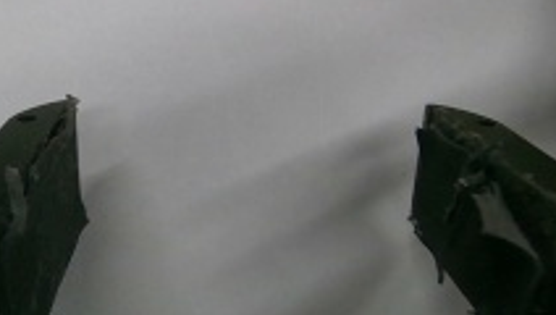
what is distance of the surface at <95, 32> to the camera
4.8 in.
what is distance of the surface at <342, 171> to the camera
4.8 in.
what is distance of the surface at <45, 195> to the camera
3.0 in.
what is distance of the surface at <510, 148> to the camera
3.3 in.
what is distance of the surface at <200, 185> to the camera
4.5 in.
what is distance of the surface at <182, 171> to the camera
4.5 in.
